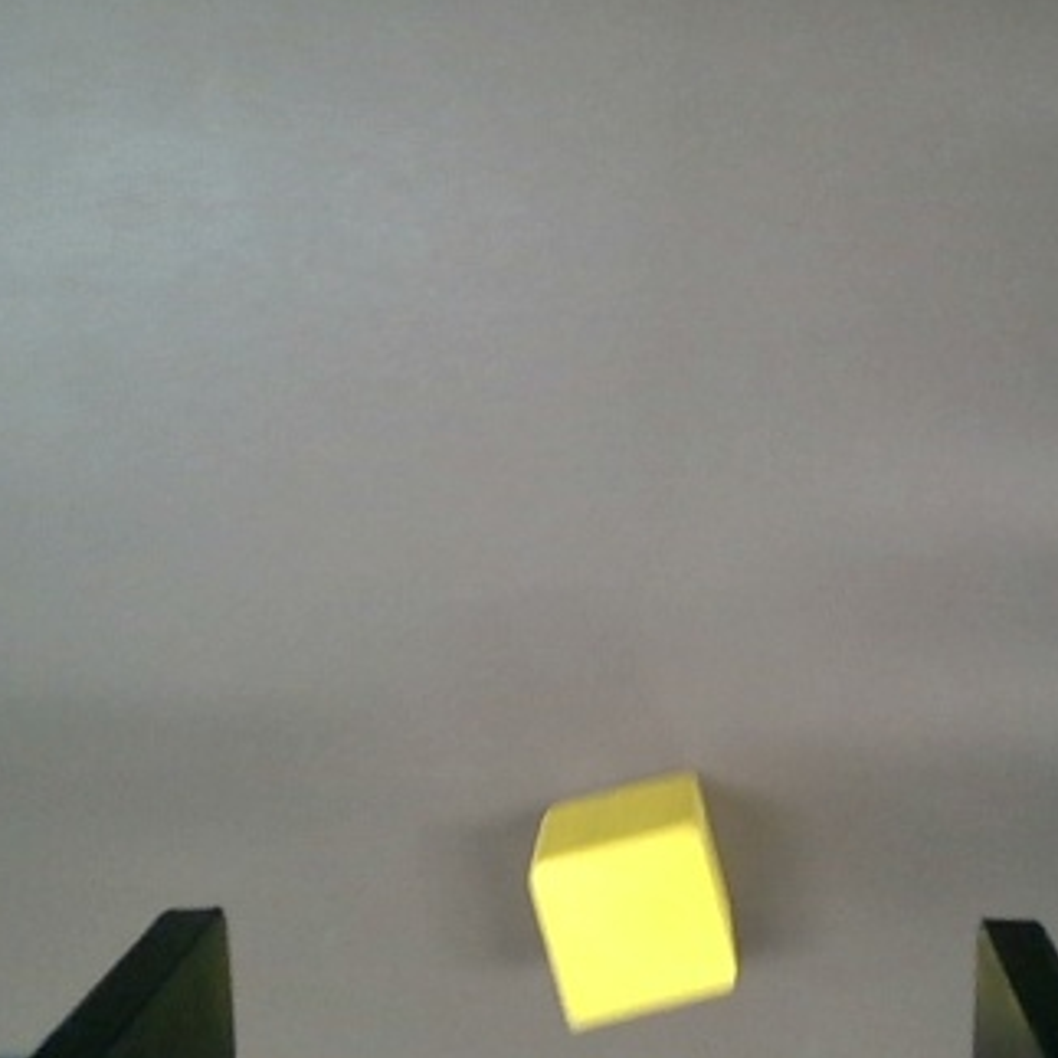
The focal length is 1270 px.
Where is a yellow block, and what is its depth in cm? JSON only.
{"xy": [630, 892], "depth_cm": 35.7}
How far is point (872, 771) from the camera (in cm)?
40.0
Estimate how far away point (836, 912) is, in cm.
40.5
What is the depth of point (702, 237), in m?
0.385
